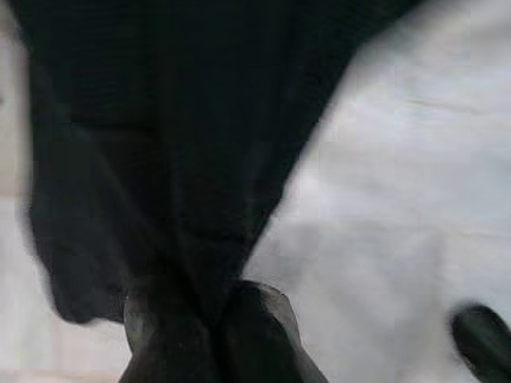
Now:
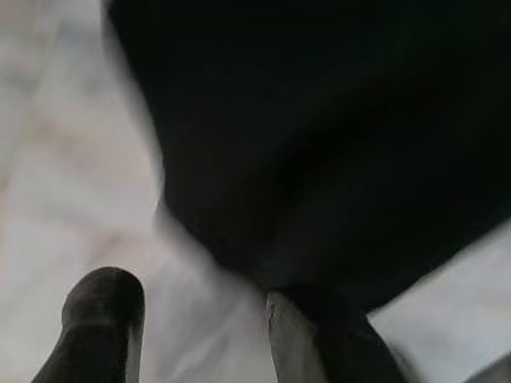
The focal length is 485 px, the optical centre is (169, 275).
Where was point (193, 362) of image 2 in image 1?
hidden
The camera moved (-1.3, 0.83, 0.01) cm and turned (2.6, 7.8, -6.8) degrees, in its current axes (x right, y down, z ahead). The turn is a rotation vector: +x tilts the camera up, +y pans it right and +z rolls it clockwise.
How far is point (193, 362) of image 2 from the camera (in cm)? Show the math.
Same point in image 1: hidden, so can't triangulate
Depth ~ 70.6 cm
